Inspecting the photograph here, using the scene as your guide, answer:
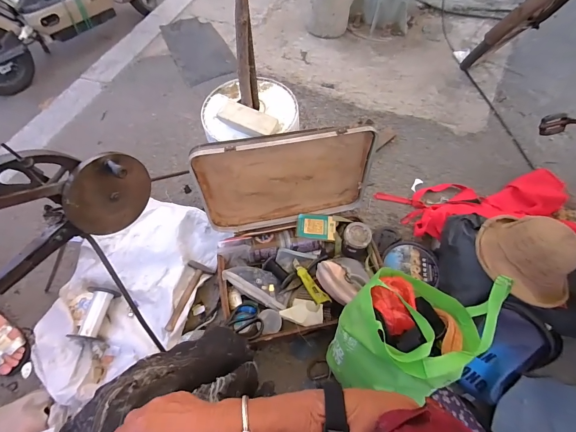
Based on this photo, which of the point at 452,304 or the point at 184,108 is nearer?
the point at 452,304

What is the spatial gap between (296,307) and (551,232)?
0.653 m

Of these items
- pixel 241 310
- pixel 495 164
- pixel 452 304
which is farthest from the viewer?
pixel 495 164

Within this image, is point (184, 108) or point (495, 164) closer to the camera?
point (495, 164)

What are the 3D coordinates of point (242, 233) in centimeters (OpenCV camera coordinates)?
(-14.9, 5.6, 98.4)

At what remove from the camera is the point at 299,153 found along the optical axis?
0.779m

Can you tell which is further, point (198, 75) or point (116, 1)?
point (116, 1)

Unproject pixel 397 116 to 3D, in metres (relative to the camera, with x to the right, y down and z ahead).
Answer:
(0.481, -0.439, 1.328)

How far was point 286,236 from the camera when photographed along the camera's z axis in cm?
95.3

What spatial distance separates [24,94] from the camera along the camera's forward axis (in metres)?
1.804

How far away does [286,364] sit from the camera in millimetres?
858

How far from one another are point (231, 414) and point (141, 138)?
4.045ft

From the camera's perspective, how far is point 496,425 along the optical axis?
765 mm

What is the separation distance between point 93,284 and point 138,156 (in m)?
0.522

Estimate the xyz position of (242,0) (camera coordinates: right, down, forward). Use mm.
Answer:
(-91, -430, 600)

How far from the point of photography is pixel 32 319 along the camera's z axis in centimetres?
96.1

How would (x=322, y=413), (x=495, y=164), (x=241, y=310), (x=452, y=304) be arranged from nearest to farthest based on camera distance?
(x=322, y=413) → (x=452, y=304) → (x=241, y=310) → (x=495, y=164)

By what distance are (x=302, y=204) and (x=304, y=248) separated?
144 mm

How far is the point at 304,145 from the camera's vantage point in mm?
759

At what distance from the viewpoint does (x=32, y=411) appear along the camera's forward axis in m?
0.808

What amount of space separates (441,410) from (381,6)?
1.971 meters

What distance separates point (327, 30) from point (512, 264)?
5.188ft

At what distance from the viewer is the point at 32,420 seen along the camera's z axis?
79.9 cm
